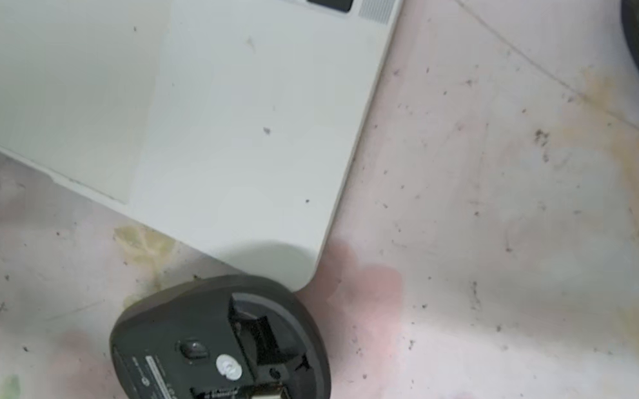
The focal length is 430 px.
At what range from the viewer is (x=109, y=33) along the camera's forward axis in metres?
0.185

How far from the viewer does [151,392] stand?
0.166 m

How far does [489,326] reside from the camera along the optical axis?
0.150 m

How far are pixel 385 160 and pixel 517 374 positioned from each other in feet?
0.281

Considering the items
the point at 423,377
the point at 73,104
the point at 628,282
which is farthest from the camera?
the point at 73,104

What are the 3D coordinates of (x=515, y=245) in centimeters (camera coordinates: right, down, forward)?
(6.8, 1.5, 14.7)

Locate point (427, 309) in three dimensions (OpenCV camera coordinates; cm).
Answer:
(4.0, 3.8, 15.7)

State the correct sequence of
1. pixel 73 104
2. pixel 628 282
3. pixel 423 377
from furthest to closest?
pixel 73 104
pixel 423 377
pixel 628 282

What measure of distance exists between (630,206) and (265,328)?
0.405ft

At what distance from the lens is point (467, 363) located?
152mm

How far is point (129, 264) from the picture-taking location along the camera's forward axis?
19.8 centimetres

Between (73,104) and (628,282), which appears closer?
(628,282)

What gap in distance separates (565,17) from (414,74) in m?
0.048

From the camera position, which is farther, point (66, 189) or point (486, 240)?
point (66, 189)

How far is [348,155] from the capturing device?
154 mm

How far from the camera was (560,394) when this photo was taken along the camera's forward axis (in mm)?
143

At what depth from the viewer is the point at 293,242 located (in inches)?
6.35

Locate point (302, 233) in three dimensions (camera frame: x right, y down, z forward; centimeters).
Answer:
(-0.6, 1.2, 16.0)

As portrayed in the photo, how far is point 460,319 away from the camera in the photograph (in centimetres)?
15.3

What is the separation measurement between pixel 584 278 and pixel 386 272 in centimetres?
6.6

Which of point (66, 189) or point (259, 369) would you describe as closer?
point (259, 369)

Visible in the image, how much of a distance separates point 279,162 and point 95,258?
10.7 centimetres

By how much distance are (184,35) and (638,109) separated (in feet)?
0.516
